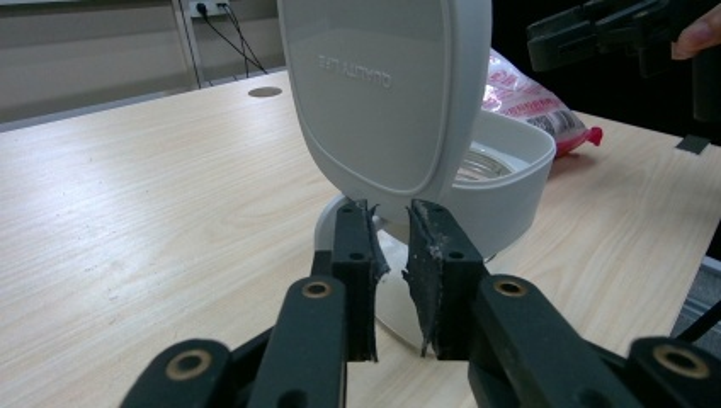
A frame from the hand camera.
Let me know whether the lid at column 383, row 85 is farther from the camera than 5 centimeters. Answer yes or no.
Yes
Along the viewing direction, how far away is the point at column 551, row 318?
~6.2 centimeters
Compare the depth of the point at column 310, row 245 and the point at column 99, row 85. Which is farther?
The point at column 99, row 85
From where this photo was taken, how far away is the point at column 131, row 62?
~151.5 centimeters
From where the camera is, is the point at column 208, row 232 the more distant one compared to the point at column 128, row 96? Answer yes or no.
No
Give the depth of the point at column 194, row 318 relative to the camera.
~20.8 centimeters
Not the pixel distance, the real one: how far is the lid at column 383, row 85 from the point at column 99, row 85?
~182.1 centimeters
